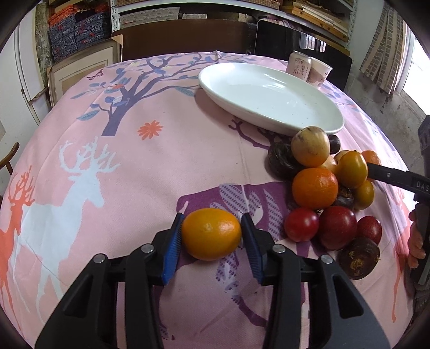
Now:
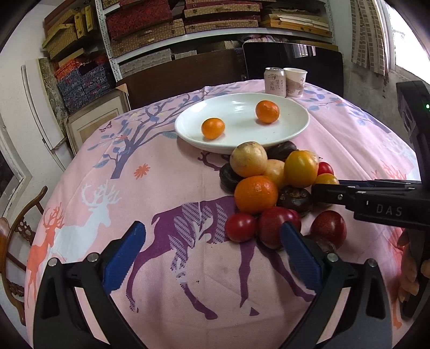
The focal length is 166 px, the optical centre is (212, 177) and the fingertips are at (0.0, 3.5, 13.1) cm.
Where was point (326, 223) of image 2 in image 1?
[369, 228]
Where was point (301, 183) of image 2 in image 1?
[353, 183]
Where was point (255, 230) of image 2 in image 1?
[317, 229]
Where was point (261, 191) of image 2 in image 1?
[329, 187]
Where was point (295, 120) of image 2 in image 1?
[325, 112]
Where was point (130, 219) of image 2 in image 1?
[137, 199]
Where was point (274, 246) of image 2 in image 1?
[334, 247]
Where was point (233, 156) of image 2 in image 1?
[303, 139]
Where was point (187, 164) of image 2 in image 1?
[216, 130]
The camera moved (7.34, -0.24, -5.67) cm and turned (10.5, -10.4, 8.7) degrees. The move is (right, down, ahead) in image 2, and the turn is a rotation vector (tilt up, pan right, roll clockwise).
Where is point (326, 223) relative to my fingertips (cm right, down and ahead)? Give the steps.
Same point in image 1: (369, 228)
Lens distortion: too large to triangulate
Estimated depth: about 11.3 cm
Right of the camera: about 9.7 cm
Down from the camera: about 4.0 cm
From the fingertips = (right, down, depth) - fingertips = (9.7, 4.0, 11.3) - (0.0, 3.5, 13.1) = (9.7, 0.5, -1.8) cm
Would closing now pinch that exact spot? no
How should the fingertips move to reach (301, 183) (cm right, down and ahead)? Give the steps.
Same point in image 1: (353, 183)
Lens distortion: too large to triangulate
Estimated depth: about 14.8 cm
Right of the camera: about 8.8 cm
Down from the camera: about 0.6 cm
From the fingertips = (right, down, depth) - fingertips = (8.8, 0.6, 14.8) - (0.0, 3.5, 13.1) = (8.8, -2.9, 1.7) cm
Would closing now pinch that exact spot? no
